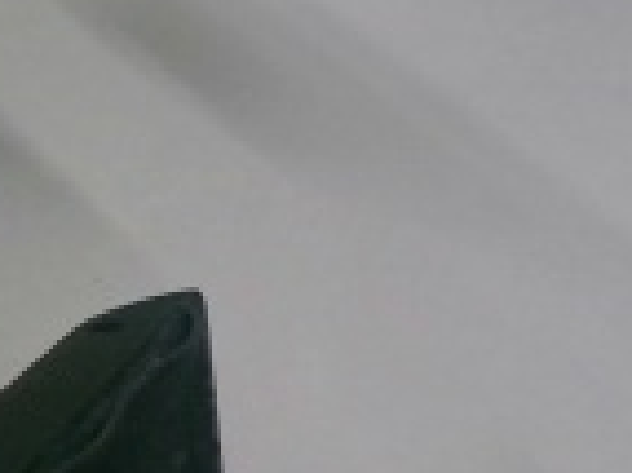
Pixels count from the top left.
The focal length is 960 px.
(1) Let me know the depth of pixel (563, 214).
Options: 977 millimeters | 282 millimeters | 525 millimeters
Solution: 282 millimeters
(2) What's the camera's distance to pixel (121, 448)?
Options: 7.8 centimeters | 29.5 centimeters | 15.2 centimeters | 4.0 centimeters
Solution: 7.8 centimeters
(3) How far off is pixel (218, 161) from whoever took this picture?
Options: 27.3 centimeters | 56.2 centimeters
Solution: 27.3 centimeters
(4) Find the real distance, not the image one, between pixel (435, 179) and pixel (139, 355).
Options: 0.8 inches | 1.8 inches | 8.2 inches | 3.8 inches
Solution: 8.2 inches
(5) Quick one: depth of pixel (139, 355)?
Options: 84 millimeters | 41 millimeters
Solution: 84 millimeters
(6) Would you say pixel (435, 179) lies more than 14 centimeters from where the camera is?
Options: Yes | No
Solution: Yes
